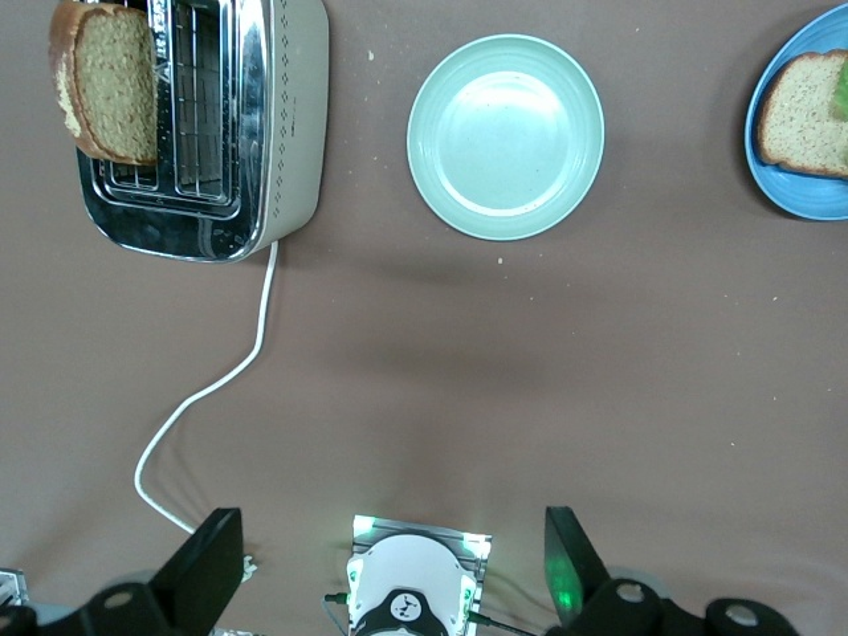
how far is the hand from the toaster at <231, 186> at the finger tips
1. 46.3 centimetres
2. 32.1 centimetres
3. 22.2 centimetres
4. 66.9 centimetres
2
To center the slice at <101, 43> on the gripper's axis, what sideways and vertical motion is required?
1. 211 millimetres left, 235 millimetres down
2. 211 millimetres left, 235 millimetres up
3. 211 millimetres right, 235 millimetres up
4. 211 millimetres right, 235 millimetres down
2
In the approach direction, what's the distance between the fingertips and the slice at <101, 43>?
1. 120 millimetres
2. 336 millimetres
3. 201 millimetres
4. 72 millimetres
3
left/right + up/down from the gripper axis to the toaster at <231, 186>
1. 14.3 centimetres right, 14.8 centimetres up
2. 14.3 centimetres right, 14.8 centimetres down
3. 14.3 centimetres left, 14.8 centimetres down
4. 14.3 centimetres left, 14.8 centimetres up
4
